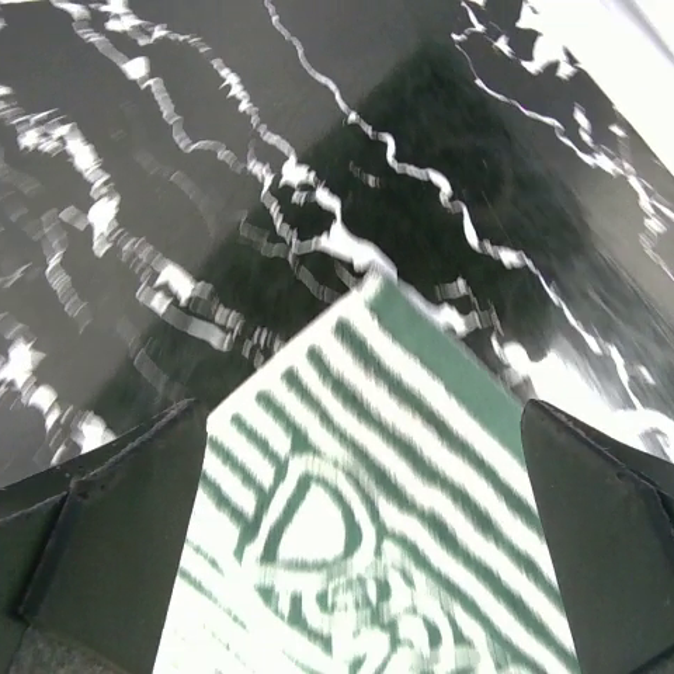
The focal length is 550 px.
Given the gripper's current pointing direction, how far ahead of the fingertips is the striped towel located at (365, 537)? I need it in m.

0.009 m

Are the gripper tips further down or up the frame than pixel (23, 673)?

up

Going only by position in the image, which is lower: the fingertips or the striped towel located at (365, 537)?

the striped towel located at (365, 537)

